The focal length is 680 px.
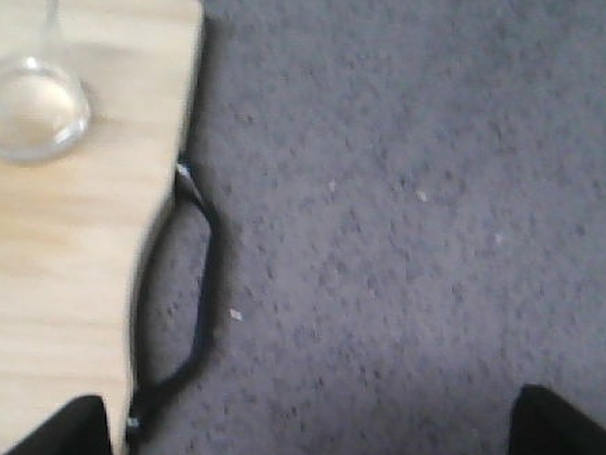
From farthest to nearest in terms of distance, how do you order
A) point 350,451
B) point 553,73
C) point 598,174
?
point 553,73 → point 598,174 → point 350,451

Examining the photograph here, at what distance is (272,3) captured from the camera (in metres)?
0.329

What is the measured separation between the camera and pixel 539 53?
0.328 metres

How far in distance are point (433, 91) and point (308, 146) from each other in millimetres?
65

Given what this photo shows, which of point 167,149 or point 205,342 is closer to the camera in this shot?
point 205,342

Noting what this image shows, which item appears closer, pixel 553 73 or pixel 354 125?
pixel 354 125

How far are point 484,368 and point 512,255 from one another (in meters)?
0.050

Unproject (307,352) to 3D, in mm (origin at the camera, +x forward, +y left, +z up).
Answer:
(252, -2, -46)

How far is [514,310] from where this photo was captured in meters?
0.267

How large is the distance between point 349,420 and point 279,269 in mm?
63

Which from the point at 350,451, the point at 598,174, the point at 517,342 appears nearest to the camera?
the point at 350,451

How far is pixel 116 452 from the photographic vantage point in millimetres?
212

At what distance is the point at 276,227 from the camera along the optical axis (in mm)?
275

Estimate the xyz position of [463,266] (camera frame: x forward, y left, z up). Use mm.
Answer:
(273, -65, -16)

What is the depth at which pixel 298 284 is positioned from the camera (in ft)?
0.867

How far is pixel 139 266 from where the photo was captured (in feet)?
0.804

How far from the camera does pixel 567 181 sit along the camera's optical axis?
0.971 feet

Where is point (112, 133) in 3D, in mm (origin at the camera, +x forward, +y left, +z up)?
(267, 73, 36)

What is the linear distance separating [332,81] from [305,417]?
0.150 m

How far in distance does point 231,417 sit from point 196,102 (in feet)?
0.446

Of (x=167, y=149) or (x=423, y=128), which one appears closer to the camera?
(x=167, y=149)

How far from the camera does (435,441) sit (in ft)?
0.792

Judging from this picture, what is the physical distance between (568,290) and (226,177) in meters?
0.146
